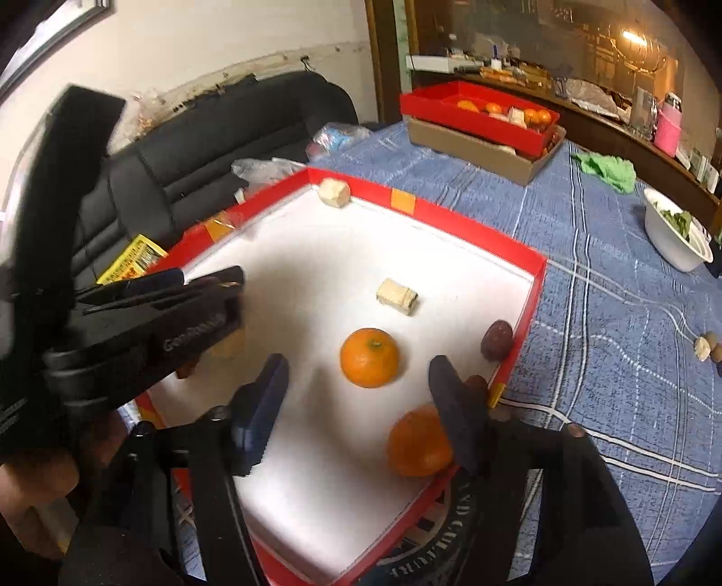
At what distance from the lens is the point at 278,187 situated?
271 mm

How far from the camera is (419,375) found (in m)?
0.154

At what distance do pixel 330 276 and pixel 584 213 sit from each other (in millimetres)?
322

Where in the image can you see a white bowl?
[675, 239]

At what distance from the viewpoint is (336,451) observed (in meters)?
0.129

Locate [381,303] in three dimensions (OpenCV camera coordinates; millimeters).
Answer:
(16, 6, 186)

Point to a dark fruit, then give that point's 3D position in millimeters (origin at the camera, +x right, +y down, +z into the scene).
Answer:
[497, 339], at (84, 28, 150)

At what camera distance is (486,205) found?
0.867ft

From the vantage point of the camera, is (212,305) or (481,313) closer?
(212,305)

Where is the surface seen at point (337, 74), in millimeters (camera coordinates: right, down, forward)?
(-104, -1138, 1107)

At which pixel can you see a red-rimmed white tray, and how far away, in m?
(460,230), 0.217 m

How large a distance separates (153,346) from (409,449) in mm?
106

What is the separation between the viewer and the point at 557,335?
0.162 metres

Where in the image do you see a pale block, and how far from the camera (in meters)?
[397,295], 0.169 meters

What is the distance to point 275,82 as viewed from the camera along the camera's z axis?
85.4 cm

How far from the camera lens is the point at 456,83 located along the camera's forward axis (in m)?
0.443

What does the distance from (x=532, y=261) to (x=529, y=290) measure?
0.023 metres

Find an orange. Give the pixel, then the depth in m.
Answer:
(369, 357), 0.136 m

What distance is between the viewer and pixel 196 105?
30.48 inches

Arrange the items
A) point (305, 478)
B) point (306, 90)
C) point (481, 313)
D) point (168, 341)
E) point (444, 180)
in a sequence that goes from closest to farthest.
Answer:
point (168, 341) < point (305, 478) < point (481, 313) < point (444, 180) < point (306, 90)

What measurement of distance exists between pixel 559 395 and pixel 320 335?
161mm
